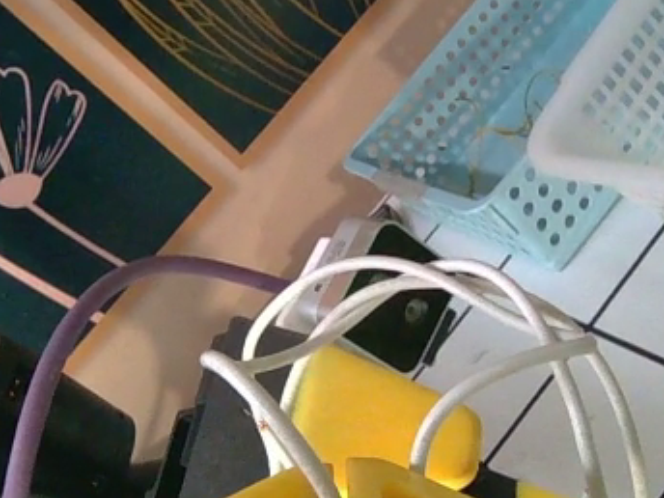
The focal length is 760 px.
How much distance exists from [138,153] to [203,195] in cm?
7.5

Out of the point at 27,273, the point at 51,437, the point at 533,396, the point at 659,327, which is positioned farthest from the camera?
the point at 27,273

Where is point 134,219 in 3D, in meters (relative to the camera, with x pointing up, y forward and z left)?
(0.028, 0.712, 0.186)

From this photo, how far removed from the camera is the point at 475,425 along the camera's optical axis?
0.496ft

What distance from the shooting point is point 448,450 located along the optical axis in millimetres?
147

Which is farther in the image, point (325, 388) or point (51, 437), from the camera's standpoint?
point (51, 437)

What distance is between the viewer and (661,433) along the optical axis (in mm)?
371

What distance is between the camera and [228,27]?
0.708m

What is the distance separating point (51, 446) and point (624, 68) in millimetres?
352

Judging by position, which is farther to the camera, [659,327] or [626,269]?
[626,269]

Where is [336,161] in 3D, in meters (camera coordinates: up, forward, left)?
(0.090, 0.779, -0.005)

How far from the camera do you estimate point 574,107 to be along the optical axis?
41.3 centimetres

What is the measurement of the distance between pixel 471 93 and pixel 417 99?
5.1cm

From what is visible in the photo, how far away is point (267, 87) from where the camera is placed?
73.5cm

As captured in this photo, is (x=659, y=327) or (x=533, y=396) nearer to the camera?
(x=659, y=327)

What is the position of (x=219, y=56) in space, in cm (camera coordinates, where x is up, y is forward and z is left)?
(18.1, 71.0, 10.6)

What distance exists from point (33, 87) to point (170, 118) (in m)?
0.122

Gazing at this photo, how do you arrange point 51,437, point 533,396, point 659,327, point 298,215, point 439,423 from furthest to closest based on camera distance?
point 298,215
point 533,396
point 659,327
point 51,437
point 439,423

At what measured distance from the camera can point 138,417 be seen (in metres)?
0.756

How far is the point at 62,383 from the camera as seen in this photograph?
10.01 inches

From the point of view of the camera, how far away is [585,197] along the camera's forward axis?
478 millimetres

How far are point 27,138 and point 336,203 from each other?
0.304 m
